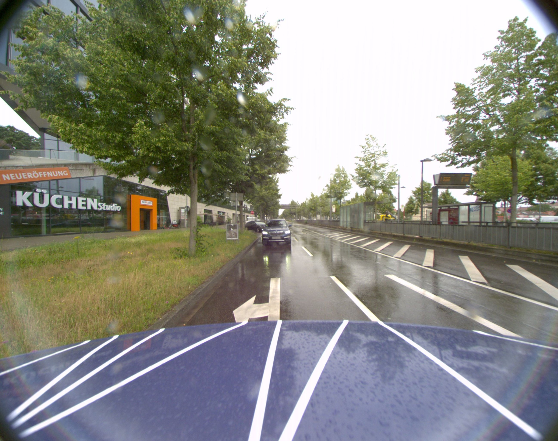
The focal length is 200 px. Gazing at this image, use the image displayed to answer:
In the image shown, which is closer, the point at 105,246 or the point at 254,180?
the point at 105,246

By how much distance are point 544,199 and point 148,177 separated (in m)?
38.8

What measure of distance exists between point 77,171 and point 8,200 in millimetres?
4748

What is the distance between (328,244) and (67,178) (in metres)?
20.3

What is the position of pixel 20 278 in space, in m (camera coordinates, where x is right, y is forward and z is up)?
(-6.11, 4.61, -1.30)

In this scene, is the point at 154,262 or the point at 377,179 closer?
the point at 154,262

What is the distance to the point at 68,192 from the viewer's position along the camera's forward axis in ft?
49.9

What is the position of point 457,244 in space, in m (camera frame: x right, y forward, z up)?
(8.19, 9.03, -0.99)

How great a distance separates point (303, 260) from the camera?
8206 mm

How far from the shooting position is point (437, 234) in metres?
10.0

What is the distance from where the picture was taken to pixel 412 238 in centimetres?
1173

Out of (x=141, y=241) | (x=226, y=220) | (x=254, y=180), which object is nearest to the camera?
(x=141, y=241)

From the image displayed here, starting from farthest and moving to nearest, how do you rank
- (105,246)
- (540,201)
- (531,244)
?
(540,201), (105,246), (531,244)

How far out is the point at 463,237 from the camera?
8639 mm

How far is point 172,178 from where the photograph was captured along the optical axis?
22.1 ft

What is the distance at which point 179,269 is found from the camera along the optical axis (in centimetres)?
532

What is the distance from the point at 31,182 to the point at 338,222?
27953 millimetres

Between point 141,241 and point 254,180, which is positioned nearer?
point 141,241

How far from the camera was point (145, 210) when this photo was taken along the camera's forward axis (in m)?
23.8

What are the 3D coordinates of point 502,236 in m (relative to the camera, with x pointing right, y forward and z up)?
(8.06, 7.11, -0.50)

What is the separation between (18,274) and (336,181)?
26940 mm

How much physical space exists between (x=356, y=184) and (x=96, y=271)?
55.8ft

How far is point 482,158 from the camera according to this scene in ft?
27.3
